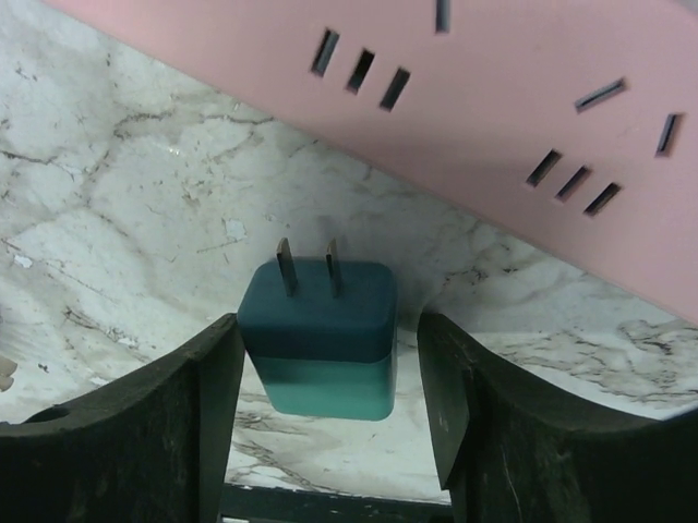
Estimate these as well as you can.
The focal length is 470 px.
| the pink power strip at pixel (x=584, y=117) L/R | Right. |
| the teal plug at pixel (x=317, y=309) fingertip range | 26 millimetres. |
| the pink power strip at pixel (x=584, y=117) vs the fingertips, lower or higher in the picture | Higher. |
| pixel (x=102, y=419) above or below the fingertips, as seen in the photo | Below. |
